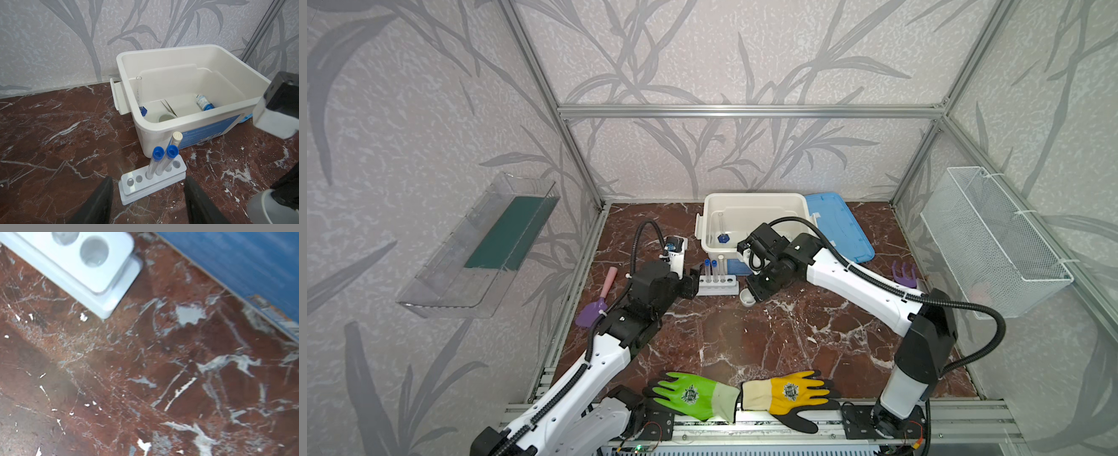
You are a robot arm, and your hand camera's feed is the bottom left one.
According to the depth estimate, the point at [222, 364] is 25.0 centimeters from the camera.
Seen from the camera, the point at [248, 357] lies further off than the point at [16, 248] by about 3.4 centimeters.
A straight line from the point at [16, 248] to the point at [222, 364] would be 17.7 centimeters long.
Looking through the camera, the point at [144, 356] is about 24.1 centimeters away.
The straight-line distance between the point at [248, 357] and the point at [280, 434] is 5.9 centimeters.
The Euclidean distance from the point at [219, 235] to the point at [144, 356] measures 9.8 centimeters.
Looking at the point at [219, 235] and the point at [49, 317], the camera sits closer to the point at [219, 235].
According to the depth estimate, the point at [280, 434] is 25.6 centimeters from the camera.
